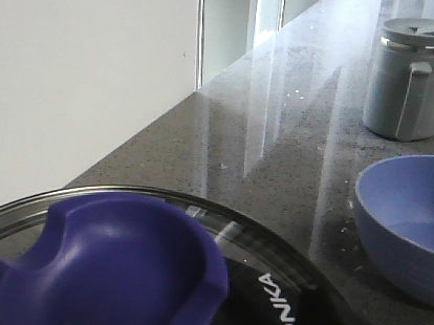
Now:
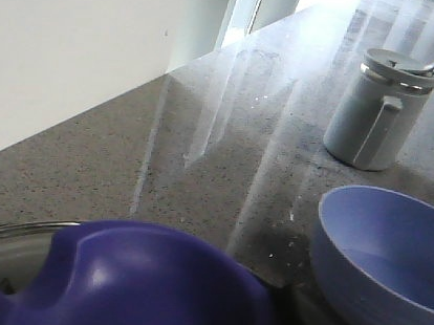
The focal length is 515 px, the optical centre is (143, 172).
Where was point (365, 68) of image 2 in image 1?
[386, 41]
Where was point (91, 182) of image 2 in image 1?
hidden
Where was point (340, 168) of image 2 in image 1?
[385, 144]
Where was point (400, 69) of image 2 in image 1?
[423, 33]
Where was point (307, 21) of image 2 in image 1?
[331, 7]
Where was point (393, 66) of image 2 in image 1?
[414, 32]
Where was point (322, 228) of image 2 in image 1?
[361, 206]
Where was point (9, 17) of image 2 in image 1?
[31, 77]
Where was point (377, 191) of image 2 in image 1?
[417, 159]
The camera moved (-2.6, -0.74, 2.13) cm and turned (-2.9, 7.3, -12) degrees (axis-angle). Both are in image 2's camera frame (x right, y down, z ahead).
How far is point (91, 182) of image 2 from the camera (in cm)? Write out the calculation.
Match in image 1: hidden, so can't triangulate
Depth ≈ 46.5 cm
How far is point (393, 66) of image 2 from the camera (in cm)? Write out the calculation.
Match in image 1: (414, 32)
Lens distortion: small
With the camera's turn undone = (414, 32) rotated by (2.9, -7.3, 12) degrees = (362, 63)
Disparity in x = 362 - 393 = -31 px
Pixels from centre = 362 - 143 = 219 px
Depth = (focal length * move right - pixels from centre * move ahead) / disparity = (515 * (-2.6) - 219 * 2.13) / (-31) = (-1339 - 466.47) / (-31) = -1805.47 / (-31) = 58.2 cm
